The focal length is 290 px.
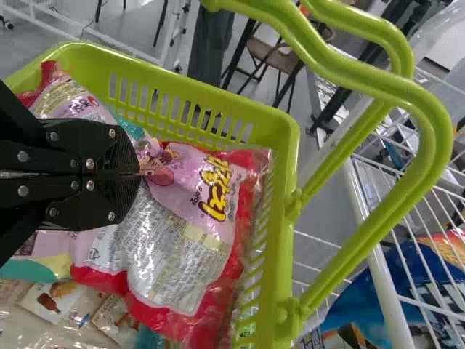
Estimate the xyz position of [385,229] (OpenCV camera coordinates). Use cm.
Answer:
(5.8, 2.2, 11.1)

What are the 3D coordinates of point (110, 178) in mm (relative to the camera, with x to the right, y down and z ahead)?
(-62, 3, 141)

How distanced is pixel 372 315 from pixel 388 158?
261.5cm

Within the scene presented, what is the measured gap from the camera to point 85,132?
12.0 centimetres

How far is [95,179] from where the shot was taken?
0.428 feet

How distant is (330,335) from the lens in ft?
1.173

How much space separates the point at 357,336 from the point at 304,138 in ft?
6.931

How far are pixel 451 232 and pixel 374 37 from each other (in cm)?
31.8

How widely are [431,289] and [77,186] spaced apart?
33.5 cm

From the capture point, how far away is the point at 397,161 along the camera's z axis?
238.6 centimetres

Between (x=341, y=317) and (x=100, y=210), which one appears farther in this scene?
(x=341, y=317)

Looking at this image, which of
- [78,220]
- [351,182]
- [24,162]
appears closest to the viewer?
[24,162]

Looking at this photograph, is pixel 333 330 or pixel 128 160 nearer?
pixel 128 160

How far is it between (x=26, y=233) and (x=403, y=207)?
0.441ft

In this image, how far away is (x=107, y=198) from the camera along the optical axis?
0.456ft

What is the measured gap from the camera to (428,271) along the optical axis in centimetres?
29.3

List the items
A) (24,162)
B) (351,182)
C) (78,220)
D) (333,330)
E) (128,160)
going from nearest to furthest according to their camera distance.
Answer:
(24,162), (78,220), (128,160), (351,182), (333,330)

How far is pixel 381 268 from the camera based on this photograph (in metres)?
0.196

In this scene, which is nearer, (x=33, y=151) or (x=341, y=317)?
(x=33, y=151)

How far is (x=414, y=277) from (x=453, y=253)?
0.051 meters

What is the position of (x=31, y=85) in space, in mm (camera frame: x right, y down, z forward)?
(-166, -71, 230)

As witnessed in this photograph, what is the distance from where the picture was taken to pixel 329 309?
0.401 m

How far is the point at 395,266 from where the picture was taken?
326mm
